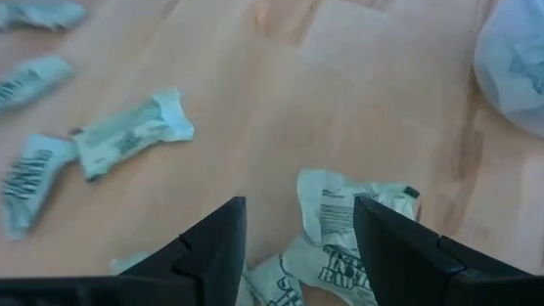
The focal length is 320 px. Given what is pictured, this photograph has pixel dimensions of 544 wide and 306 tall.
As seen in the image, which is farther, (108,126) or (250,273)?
(108,126)

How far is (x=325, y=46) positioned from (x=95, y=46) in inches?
5.41

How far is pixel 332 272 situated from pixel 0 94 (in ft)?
0.61

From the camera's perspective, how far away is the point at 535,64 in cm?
13.1

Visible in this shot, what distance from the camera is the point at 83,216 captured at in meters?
0.15

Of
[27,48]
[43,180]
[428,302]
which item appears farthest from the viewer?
[27,48]

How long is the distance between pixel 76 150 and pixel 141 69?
0.187ft

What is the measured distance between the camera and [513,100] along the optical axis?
152 millimetres

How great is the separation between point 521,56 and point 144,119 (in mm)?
174

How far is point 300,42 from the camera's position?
0.19 meters

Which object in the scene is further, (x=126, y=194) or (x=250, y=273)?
(x=126, y=194)

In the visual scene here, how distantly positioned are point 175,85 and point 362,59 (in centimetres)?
10.8

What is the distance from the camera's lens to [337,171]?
0.509ft

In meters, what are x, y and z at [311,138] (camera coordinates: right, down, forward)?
(0.020, -0.007, 0.163)

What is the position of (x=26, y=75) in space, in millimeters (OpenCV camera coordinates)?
(-135, -43, 177)

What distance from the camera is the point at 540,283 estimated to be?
0.125 feet

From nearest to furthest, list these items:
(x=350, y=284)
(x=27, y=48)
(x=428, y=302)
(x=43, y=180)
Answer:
(x=428, y=302), (x=350, y=284), (x=43, y=180), (x=27, y=48)

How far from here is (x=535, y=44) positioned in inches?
4.99

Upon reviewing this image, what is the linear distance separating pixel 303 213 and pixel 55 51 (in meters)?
0.18

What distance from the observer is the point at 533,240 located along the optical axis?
0.14 m

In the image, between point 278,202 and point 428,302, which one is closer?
point 428,302

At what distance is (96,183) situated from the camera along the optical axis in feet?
0.51

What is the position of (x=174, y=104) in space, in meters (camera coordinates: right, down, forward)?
(-0.051, -0.026, 0.168)
